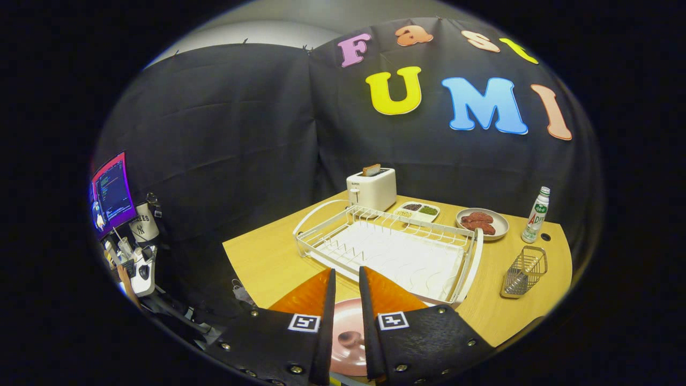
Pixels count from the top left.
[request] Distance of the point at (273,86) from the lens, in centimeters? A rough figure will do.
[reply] approx. 81 centimeters
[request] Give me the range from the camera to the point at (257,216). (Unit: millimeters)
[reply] approx. 966 millimeters
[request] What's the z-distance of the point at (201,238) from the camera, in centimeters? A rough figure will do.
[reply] approx. 70 centimeters
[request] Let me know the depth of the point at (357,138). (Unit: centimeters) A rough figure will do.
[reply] approx. 97 centimeters
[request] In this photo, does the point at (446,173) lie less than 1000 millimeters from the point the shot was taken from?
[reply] yep
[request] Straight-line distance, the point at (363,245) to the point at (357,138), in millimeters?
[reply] approx. 747 millimeters
